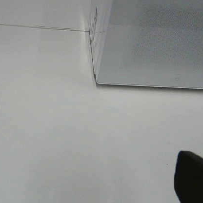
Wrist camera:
1. How should I move — left/right, up/down — so the gripper aims at the microwave at pixel (167, 44)?
A: right: 6.3 inches; down: 0.9 inches B: left: 6.3 inches; up: 0.9 inches C: left: 6.3 inches; down: 0.9 inches D: right: 6.3 inches; up: 0.9 inches
D
2. In the approach direction, what's the distance between the fingertips and the microwave at pixel (167, 44)?
A: 7.8 inches B: 13.1 inches
B
